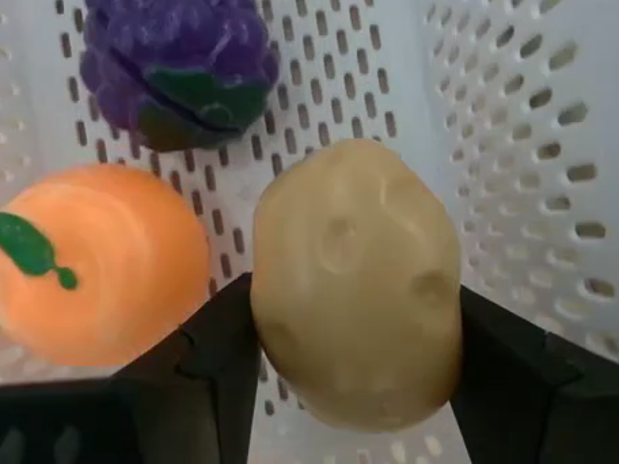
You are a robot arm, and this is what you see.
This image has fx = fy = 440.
Input: Which direction, right or left, would the dark purple lumpy toy need to go to end up on the other side of the tan-brown oval toy potato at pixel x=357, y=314 as seen by the camera?
Output: Right
Input: Sorting the tan-brown oval toy potato and the dark purple lumpy toy by pixel x in ascending order, which comes first, the tan-brown oval toy potato or the dark purple lumpy toy?
Output: The dark purple lumpy toy
Input: If the picture were flipped upside down, would the tan-brown oval toy potato be above the dark purple lumpy toy?
Output: Yes
